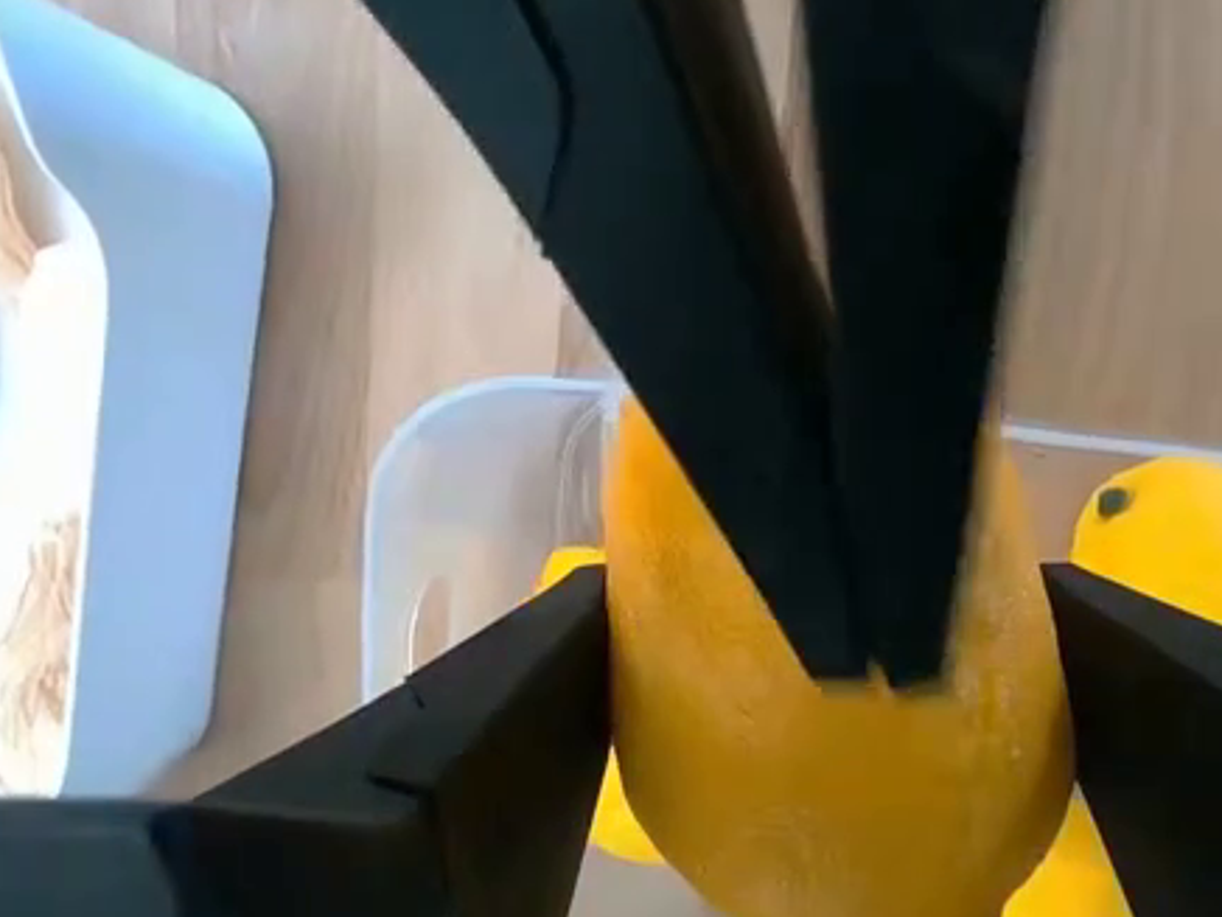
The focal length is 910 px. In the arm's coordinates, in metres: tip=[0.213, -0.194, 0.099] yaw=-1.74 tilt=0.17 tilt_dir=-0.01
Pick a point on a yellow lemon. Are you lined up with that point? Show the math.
Yellow lemon: at (814, 786)
Spot straight below the gripper: (822, 618)
Gap right in the picture ≈ -0.002 m
Gap up in the picture ≈ -0.005 m
Picture right, in the arm's axes = (cos(yaw), sin(yaw)) = (cos(-1.74), sin(-1.74)) = (-0.168, -0.986)
Picture up, in the arm's axes = (-sin(yaw), cos(yaw)) = (0.986, -0.168)
Move = gap right × picture right + gap up × picture up = -0.002 × (-0.168, -0.986) + (-0.005) × (0.986, -0.168) = (-0.005, 0.003) m
Goal = tip + move = (0.213, -0.194) + (-0.005, 0.003) = (0.208, -0.191) m
Distance to move = √((-0.005)² + 0.003²) = 0.006 m
Lined up (within 0.02 m)? 0.006 < 0.02, so yes
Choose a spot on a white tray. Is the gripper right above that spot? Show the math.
White tray: at (144, 312)
Spot straight below the gripper: (822, 618)
Gap right in the picture ≈ -0.126 m
Gap up in the picture ≈ 0.035 m
Picture right, in the arm's axes = (cos(yaw), sin(yaw)) = (cos(-1.74), sin(-1.74)) = (-0.168, -0.986)
Picture up, in the arm's axes = (-sin(yaw), cos(yaw)) = (0.986, -0.168)
Move = gap right × picture right + gap up × picture up = -0.126 × (-0.168, -0.986) + 0.035 × (0.986, -0.168) = (0.056, 0.118) m
Goal = tip + move = (0.213, -0.194) + (0.056, 0.118) = (0.269, -0.076) m
Distance to move = √(0.056² + 0.118²) = 0.131 m
Lined up (within 0.02 m)? 0.131 ≥ 0.02, so no
